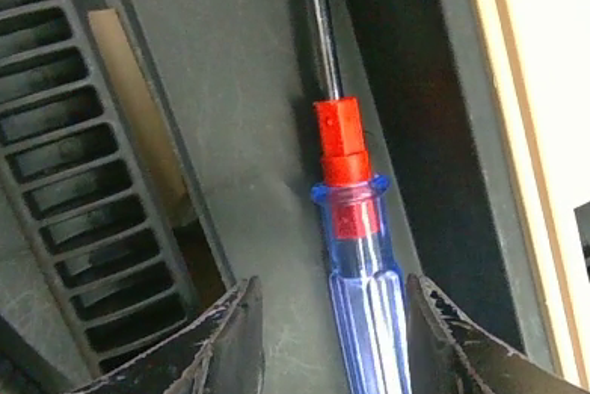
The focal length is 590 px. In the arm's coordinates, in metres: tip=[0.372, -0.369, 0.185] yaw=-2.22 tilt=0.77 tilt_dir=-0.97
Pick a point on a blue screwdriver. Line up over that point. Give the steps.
Blue screwdriver: at (364, 270)
Going straight down, the gripper lands at: (294, 255)
Gap right in the picture ≈ 0.018 m
Gap up in the picture ≈ -0.002 m
Picture right, in the arm's axes = (cos(yaw), sin(yaw)) = (cos(-2.22), sin(-2.22)) = (-0.605, -0.797)
Picture up, in the arm's axes = (-sin(yaw), cos(yaw)) = (0.797, -0.605)
Move = gap right × picture right + gap up × picture up = 0.018 × (-0.605, -0.797) + (-0.002) × (0.797, -0.605) = (-0.012, -0.013) m
Goal = tip + move = (0.372, -0.369) + (-0.012, -0.013) = (0.360, -0.382) m
Length of the move = √((-0.012)² + (-0.013)²) = 0.018 m
Lined up before the move (within 0.02 m)? 0.018 < 0.02, so yes
